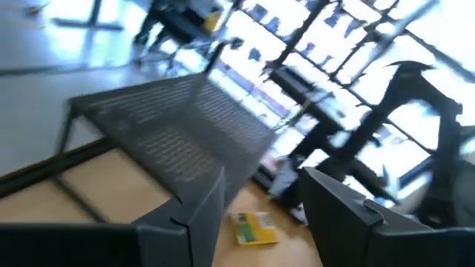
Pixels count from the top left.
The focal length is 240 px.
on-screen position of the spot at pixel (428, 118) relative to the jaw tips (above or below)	Above
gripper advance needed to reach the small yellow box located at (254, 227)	0.304 metres
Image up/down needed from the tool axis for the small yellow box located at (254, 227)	Down
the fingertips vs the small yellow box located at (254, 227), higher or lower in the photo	Higher
